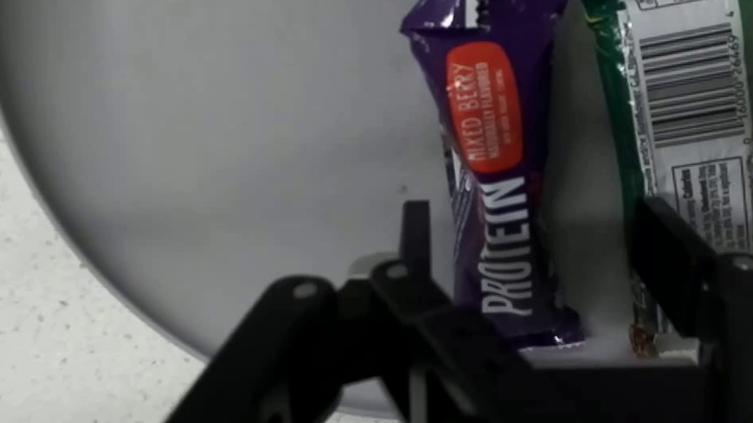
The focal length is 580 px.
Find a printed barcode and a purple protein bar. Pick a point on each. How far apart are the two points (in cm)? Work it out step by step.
Printed barcode: pixel (694, 98), depth ≈ 16.7 cm
Purple protein bar: pixel (476, 28), depth ≈ 15.5 cm
Offset across the image ≈ 6.5 cm
Depth offset = 16.7 - 15.5 = 1.2 cm
Total distance = √(offset across the image² + depth offset²) = √(6.5² + 1.2²) = 6.6 cm
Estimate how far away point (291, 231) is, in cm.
21.4
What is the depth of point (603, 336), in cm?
21.8
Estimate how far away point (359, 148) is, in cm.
20.3
